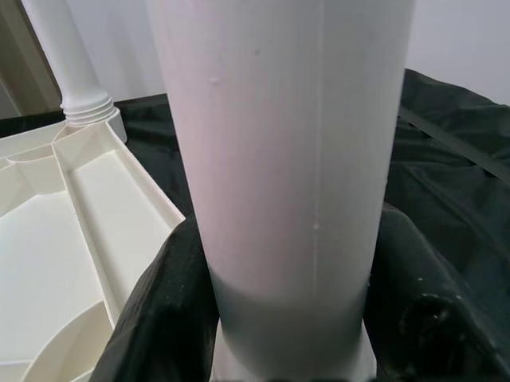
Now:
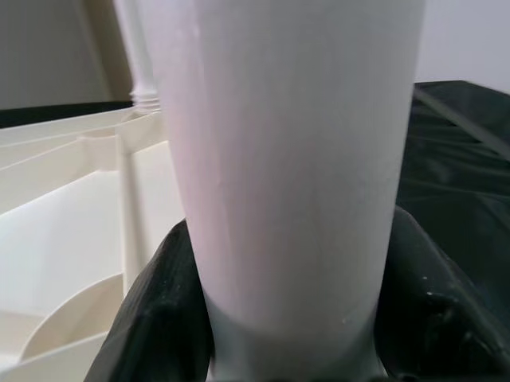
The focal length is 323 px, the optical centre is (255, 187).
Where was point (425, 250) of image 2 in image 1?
on the gripper
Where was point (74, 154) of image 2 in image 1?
[7, 181]
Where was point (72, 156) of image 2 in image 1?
[4, 184]
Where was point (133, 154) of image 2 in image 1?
[74, 172]
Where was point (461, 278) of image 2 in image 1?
on the gripper
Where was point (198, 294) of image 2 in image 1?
on the gripper
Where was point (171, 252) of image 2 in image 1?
on the gripper
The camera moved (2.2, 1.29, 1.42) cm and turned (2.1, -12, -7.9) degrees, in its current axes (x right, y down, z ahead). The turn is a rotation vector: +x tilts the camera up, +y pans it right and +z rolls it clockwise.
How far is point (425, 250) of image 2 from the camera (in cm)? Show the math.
In image 1: it moves with the camera, so can't triangulate
Depth ≈ 6.0 cm
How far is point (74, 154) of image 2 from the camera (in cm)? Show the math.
In image 1: (7, 181)
Lens distortion: small
Corrected for the turn = (7, 181) rotated by (-2.1, 12, 7.9) degrees = (103, 167)
Shift in x = 103 - 74 = 29 px
Pixels from centre = 103 - 255 = -152 px
Depth = (focal length * move right - pixels from centre * move ahead) / shift = (323 * 2.2 - (-152) * 1.42) / 29 = (710.6 - (-215.84)) / 29 = 926.44 / 29 = 31.9 cm
